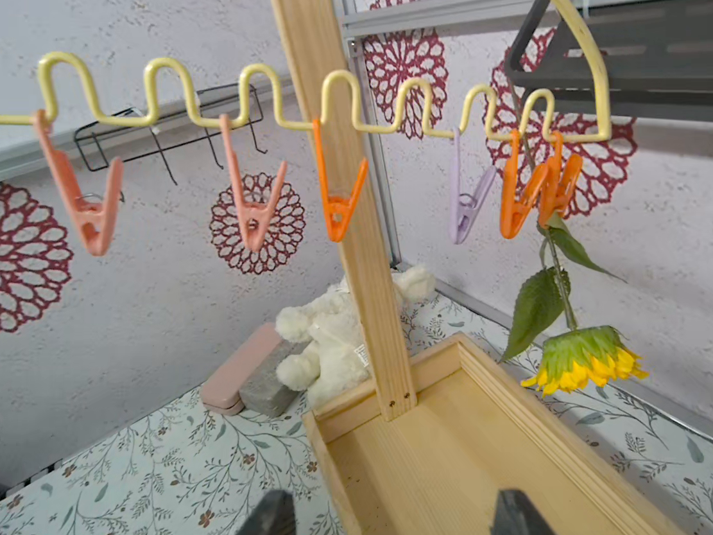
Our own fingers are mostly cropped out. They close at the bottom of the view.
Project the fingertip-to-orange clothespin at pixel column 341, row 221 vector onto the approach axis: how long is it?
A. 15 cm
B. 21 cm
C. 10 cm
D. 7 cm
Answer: B
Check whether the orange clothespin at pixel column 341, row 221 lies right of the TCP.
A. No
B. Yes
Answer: A
